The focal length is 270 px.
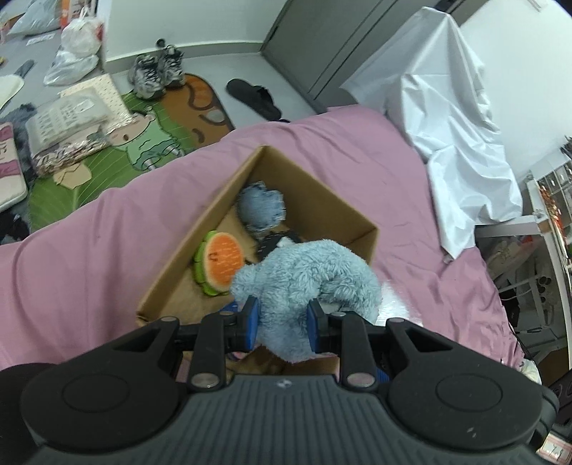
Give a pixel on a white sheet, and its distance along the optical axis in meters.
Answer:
(454, 118), 0.640 meters

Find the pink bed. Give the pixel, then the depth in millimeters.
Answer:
[89, 250], 223 millimeters

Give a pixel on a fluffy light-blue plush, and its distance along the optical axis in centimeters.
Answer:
(307, 272), 14.8 centimeters

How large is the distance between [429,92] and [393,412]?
2.507ft

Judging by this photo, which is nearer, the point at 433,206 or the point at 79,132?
the point at 433,206

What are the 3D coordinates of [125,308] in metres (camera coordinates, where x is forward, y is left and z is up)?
(0.227, 0.159, -0.070)

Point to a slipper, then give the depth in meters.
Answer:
(254, 98), 1.064 meters

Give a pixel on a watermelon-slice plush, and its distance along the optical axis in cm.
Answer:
(220,263), 25.7 cm

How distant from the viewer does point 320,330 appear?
10.4 cm

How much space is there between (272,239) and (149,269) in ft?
0.460

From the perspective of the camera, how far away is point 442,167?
0.599m

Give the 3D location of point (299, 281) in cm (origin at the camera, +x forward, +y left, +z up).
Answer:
(14.5, -0.9, -2.3)

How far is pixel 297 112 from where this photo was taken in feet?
4.070

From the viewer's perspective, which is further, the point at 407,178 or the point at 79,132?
the point at 79,132

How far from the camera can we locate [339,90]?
3.831 feet

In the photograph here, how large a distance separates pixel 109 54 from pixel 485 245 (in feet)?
6.021

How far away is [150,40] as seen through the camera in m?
0.833

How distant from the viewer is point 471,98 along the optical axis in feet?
1.946

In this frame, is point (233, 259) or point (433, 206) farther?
point (433, 206)

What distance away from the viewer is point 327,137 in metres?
0.458

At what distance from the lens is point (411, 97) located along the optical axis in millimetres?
556

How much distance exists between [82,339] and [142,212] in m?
0.153

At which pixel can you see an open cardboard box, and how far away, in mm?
(322, 200), 288 mm
